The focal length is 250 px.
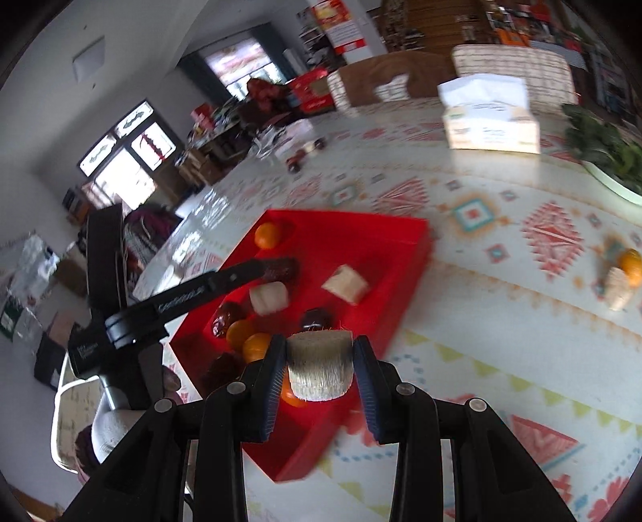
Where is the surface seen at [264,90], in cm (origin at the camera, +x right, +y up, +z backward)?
(-74.5, 261.8, -268.0)

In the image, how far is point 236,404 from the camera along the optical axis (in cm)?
7.0

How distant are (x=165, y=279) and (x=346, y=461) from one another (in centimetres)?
45.6

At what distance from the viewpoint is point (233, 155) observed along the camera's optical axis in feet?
11.738

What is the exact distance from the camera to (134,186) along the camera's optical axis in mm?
3549

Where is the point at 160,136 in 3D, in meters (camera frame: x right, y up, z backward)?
(-3.104, 2.788, -3.549)

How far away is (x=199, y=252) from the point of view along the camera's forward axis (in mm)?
473

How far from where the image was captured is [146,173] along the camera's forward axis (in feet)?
11.865

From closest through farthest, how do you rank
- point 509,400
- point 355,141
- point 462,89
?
point 509,400 < point 462,89 < point 355,141

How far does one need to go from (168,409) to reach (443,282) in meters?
0.207

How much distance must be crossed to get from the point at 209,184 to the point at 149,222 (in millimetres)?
3158

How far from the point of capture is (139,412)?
120 millimetres

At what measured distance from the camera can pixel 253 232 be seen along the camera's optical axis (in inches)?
13.17

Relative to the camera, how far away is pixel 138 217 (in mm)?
1001

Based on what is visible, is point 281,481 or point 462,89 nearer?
point 281,481

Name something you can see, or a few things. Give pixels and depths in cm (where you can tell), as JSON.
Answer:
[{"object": "pale chunk", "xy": [618, 287]}, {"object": "tissue box", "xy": [490, 117], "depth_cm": 21.0}]

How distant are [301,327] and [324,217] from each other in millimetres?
133

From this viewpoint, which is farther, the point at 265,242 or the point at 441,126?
the point at 441,126
